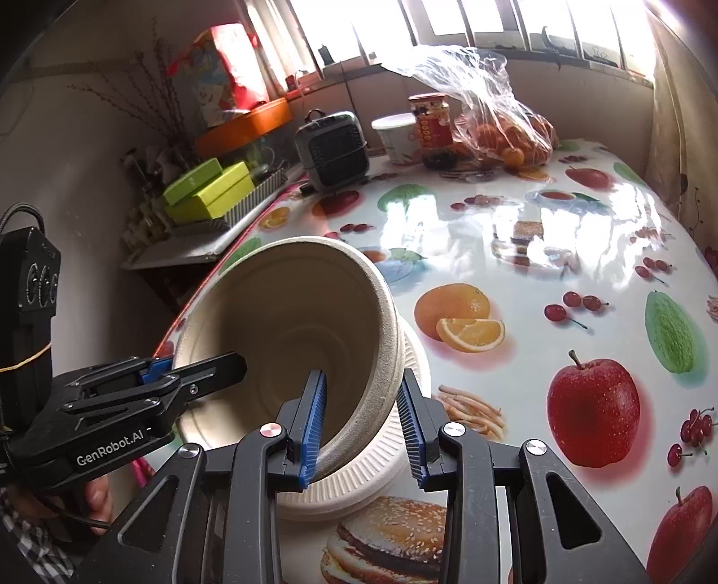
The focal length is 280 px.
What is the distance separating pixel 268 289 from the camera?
0.541ft

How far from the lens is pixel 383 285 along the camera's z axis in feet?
0.38

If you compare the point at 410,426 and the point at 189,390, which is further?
the point at 189,390

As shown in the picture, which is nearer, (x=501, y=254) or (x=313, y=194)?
(x=501, y=254)

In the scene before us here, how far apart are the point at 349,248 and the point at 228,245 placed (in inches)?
19.67

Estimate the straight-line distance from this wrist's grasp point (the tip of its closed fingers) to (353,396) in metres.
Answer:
0.01

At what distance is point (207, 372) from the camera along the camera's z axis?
12.8 centimetres

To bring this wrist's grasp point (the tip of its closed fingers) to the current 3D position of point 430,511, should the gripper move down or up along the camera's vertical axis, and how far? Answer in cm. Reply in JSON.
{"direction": "down", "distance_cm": 8.5}

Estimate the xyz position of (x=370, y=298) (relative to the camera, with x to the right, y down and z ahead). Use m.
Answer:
(0.005, -0.003, 0.122)

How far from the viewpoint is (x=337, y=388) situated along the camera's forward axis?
0.15m

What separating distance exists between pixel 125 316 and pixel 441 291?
1170 millimetres

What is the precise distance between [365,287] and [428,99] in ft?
1.28

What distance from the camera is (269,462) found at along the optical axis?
0.221ft

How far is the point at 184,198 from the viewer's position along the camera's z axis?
1.656 feet

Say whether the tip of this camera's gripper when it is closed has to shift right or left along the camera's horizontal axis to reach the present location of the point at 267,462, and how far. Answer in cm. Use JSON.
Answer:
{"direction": "left", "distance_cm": 2.7}

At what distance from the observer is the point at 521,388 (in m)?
0.16

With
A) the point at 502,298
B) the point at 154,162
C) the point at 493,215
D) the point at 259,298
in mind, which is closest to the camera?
the point at 259,298

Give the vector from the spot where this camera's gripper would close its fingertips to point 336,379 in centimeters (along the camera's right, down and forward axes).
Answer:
(-1.3, 0.5, 2.1)

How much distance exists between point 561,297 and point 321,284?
0.20m

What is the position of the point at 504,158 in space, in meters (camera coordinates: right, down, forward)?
(0.238, -0.239, 0.359)

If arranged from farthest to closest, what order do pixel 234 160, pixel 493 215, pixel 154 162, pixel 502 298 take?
pixel 154 162, pixel 234 160, pixel 493 215, pixel 502 298

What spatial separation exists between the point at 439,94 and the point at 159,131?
0.95m

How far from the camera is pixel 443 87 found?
0.37 m

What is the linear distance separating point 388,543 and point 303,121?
0.90 m

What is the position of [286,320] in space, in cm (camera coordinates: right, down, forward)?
(-4.5, 0.9, 17.1)

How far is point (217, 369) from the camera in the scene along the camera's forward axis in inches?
5.27

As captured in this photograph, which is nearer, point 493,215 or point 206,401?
point 206,401
